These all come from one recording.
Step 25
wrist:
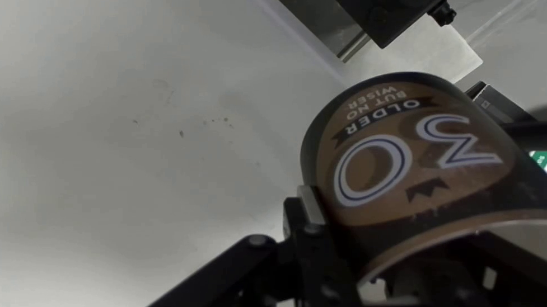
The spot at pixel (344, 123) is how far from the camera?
15.8 cm.

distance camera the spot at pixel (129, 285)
41.7 cm.

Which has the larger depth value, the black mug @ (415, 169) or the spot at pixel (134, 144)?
The spot at pixel (134, 144).

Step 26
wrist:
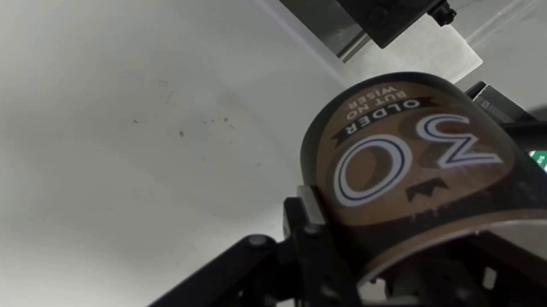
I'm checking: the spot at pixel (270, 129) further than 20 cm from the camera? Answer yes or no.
Yes.

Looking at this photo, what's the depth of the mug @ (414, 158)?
12.7 cm.

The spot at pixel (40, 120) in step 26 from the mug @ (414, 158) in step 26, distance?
32.3 cm.

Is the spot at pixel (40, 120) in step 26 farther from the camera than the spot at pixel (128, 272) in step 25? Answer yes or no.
No.

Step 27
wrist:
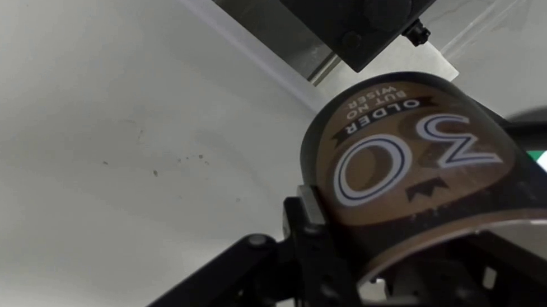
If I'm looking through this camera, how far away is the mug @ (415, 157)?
12.7 cm.

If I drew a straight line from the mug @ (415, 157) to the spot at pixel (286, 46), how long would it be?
31.7 cm.

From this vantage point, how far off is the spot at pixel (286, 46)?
42.0 cm.

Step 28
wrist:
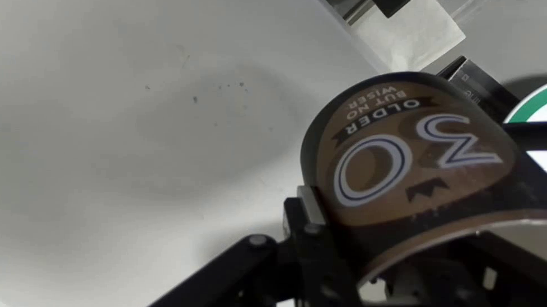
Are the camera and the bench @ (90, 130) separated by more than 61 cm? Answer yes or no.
No.

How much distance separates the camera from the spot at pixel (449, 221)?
10.7 cm.

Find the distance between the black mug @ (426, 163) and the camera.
12.4 cm.

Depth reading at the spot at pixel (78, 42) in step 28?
29.5 cm.

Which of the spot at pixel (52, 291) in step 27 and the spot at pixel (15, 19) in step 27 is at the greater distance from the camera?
The spot at pixel (52, 291) in step 27.

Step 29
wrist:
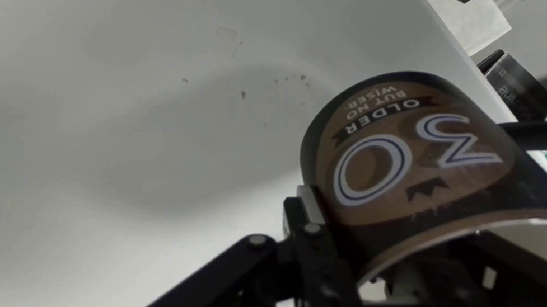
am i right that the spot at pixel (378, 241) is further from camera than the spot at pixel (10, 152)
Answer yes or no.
No.

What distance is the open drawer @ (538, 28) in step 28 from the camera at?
43.0 cm.

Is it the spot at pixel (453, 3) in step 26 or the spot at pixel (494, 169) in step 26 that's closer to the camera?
The spot at pixel (494, 169) in step 26.

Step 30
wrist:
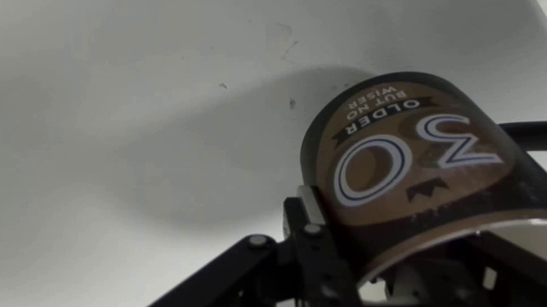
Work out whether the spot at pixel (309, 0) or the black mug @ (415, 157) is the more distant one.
The spot at pixel (309, 0).

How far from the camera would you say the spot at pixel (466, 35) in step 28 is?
44.1 cm.

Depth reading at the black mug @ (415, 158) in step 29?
12.7 cm.

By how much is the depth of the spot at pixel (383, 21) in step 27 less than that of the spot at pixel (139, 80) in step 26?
4.2 cm.

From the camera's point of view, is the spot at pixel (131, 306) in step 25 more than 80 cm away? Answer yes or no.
No.

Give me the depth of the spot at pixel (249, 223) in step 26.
33.1 cm.

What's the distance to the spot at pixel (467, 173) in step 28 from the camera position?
11.7 cm.

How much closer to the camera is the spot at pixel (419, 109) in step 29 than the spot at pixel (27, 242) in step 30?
15.7 cm.

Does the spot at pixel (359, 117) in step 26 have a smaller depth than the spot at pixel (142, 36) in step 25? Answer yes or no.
Yes.

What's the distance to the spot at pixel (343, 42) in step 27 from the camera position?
26.1 cm.

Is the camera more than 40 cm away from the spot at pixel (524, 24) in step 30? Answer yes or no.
No.

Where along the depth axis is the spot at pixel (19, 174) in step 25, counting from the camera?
36.8 cm.

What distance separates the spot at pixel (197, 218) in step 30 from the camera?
27.6 cm.

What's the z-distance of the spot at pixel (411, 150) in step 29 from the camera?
12.9 cm.

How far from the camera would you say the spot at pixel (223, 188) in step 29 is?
30.6 cm.

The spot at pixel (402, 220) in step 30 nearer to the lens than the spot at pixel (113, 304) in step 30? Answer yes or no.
Yes.

